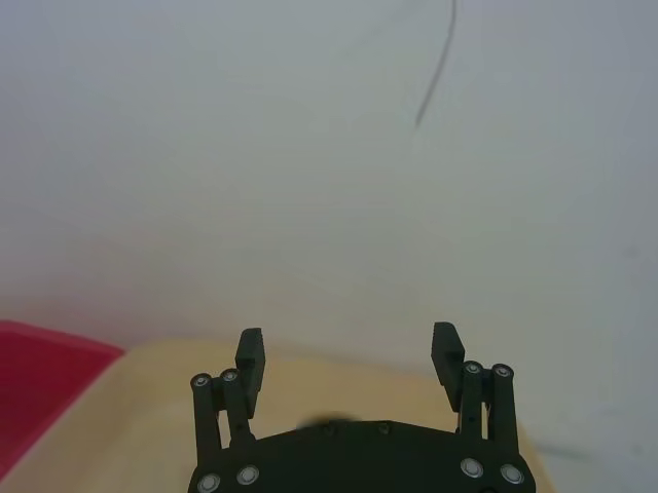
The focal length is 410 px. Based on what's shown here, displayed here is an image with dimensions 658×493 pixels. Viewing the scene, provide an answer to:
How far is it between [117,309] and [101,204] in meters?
0.113

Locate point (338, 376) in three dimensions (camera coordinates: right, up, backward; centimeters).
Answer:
(0.9, -12.2, -37.7)

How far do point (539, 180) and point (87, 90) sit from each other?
0.403 meters

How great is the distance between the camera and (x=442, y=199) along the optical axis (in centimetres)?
36.5

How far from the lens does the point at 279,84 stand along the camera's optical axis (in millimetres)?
340

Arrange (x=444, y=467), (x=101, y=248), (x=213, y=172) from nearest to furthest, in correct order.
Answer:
(x=444, y=467) → (x=213, y=172) → (x=101, y=248)

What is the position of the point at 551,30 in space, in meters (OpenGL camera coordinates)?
(0.175, 0.170, -0.317)

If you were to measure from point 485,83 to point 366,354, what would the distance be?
277mm

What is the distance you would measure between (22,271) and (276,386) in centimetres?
29.2

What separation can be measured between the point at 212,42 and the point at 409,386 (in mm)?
348

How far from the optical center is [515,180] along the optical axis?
355mm

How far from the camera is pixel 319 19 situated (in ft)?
1.058

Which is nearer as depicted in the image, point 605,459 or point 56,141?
point 56,141

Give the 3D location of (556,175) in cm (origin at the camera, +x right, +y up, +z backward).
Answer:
(19.8, 6.2, -35.1)

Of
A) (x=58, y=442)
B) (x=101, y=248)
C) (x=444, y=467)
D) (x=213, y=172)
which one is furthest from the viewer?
(x=101, y=248)

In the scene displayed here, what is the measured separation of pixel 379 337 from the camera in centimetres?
41.3

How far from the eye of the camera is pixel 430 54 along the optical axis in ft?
1.075

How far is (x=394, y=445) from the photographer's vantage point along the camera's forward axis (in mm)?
106

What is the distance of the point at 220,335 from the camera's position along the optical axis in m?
0.424

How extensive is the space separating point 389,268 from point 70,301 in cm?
33.5

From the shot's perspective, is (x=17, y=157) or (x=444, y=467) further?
(x=17, y=157)

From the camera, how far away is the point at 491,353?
41.2 centimetres
